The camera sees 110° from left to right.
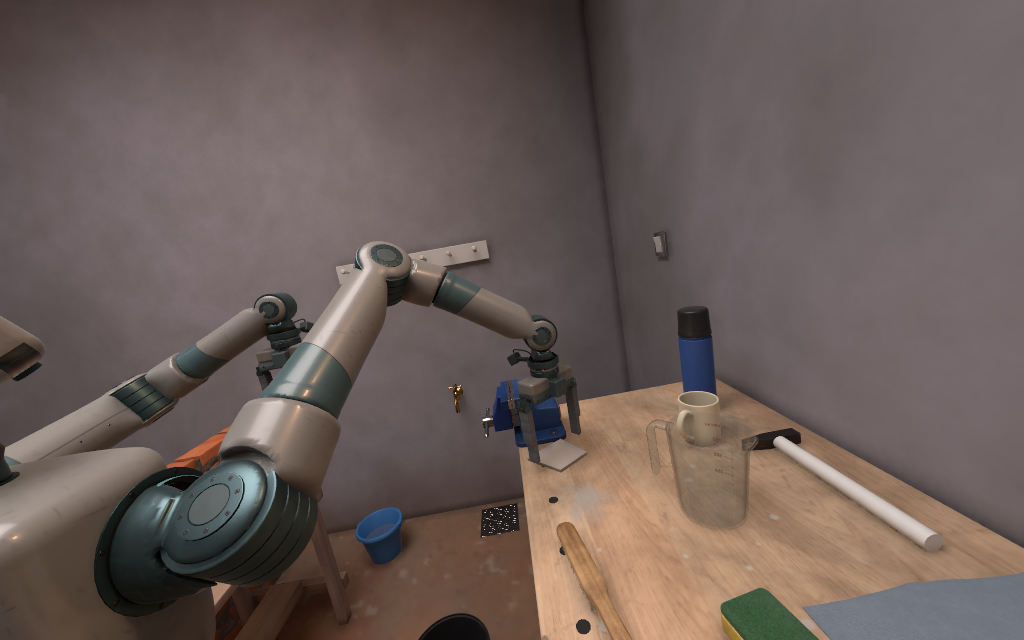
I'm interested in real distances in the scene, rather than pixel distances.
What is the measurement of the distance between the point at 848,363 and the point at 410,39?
1.973 metres

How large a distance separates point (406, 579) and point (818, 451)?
170.1cm

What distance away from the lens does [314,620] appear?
1.516 metres

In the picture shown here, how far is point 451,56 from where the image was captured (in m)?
1.643

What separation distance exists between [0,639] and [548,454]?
73.4 cm

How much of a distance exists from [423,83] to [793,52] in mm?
1491

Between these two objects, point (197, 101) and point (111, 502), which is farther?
point (197, 101)

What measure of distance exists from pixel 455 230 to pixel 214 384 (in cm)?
147.6

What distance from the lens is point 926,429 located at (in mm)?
543

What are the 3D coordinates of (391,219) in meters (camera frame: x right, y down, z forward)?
(-0.587, -0.490, 1.754)

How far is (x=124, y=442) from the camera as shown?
188.7 centimetres

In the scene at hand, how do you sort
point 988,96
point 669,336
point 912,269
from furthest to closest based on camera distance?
1. point 669,336
2. point 912,269
3. point 988,96

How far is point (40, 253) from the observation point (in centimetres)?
171.1

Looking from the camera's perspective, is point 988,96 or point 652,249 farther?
point 652,249

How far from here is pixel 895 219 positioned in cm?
53.3

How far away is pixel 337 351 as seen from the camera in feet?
1.667

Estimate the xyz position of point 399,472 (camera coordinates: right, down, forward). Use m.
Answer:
(-0.620, 0.841, 1.985)

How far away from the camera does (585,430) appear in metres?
0.922

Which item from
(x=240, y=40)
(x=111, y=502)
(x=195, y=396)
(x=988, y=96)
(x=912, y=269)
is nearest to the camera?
(x=111, y=502)

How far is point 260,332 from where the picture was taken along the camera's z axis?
0.827 meters

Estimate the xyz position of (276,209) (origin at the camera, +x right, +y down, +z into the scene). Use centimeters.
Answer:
(-112.7, -52.9, 172.3)

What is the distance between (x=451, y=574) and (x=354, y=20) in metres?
2.515

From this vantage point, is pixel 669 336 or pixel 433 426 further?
pixel 433 426
